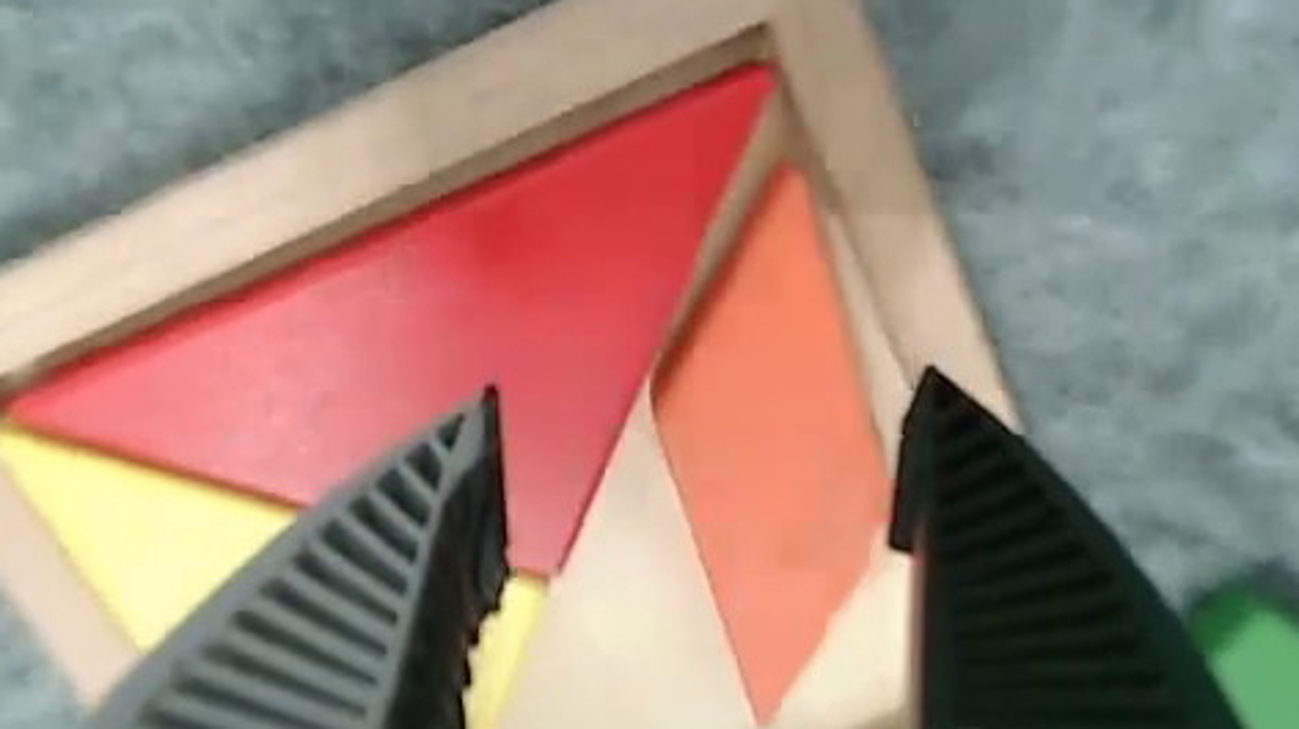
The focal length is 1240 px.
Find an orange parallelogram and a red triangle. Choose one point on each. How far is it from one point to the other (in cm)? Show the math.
Orange parallelogram: pixel (766, 436), depth: about 15.2 cm
Red triangle: pixel (460, 320), depth: about 14.3 cm
Gap across the image: about 3.9 cm
Depth gap = 15.2 - 14.3 = 0.9 cm
Straight-line distance = sqrt(gap across the image^2 + depth gap^2) = sqrt(3.9^2 + 0.9^2) = 4.0 cm
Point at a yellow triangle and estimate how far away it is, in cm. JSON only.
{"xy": [169, 529], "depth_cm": 15.0}
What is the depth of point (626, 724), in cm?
17.2
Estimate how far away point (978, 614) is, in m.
0.093
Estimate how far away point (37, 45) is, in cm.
14.1
